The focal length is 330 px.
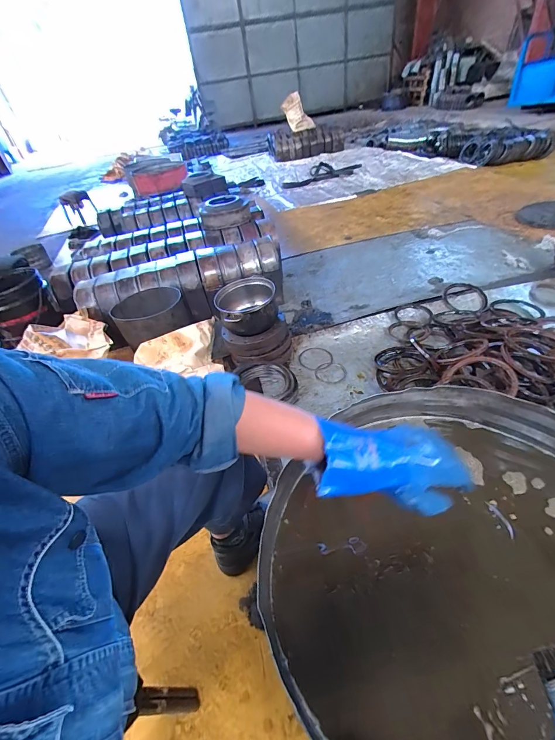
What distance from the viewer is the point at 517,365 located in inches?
38.00

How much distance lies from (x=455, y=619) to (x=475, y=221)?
89.99 inches

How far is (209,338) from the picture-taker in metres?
1.230

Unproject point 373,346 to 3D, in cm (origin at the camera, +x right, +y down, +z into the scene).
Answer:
(35.8, -8.6, 121.5)

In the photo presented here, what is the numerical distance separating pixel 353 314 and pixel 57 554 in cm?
128.9

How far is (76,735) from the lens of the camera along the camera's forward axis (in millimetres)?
201

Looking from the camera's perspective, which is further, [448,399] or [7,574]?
[448,399]

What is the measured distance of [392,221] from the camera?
220.8 centimetres

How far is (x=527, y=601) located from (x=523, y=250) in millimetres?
1817

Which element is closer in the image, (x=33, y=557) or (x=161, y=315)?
(x=33, y=557)

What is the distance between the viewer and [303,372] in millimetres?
1180

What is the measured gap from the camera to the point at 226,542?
0.730 meters

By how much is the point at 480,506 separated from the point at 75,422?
1.894 feet

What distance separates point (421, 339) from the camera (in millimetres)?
1211

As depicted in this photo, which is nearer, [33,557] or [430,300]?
[33,557]

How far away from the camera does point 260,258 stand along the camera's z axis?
1.451 m

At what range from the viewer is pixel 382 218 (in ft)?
7.334

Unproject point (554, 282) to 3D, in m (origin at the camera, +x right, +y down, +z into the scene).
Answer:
(1.191, -0.376, 1.403)

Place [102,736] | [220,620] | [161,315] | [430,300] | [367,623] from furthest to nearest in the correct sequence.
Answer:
[430,300] → [161,315] → [220,620] → [367,623] → [102,736]

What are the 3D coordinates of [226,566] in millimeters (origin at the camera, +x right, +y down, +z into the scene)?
(-118, 452, 751)

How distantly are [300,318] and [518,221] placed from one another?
1675 millimetres

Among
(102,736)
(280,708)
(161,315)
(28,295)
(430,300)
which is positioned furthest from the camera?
(28,295)

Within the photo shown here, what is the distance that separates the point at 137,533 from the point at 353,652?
338 millimetres
